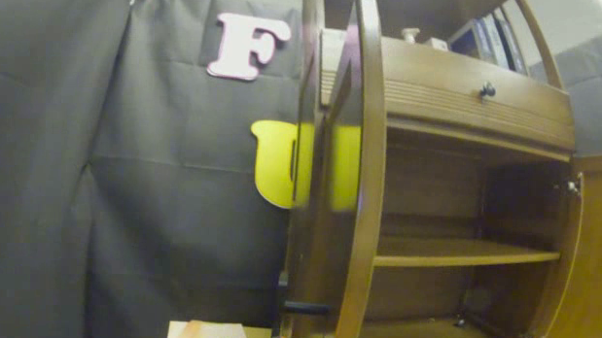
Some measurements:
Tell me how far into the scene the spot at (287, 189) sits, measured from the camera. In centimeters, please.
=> 21.8 centimeters
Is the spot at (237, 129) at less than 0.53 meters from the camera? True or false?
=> true
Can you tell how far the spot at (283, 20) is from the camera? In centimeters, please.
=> 23.3 centimeters
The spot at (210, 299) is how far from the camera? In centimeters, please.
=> 20.6 centimeters
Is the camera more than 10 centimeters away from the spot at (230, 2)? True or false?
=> true
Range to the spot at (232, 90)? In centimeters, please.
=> 22.3 centimeters
